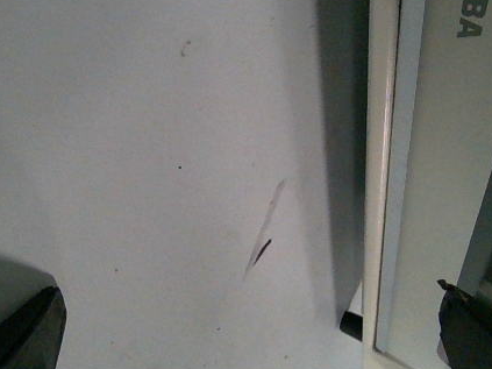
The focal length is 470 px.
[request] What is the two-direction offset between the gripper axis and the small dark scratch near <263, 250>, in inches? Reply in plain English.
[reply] To center the small dark scratch near <263, 250> on the tool axis, the gripper moves 0.7 inches to the right and 1.7 inches down.
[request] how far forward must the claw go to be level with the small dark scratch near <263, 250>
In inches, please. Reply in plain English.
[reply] The forward distance from the fingertips along the gripper's pointing direction to the small dark scratch near <263, 250> is 2.8 inches.
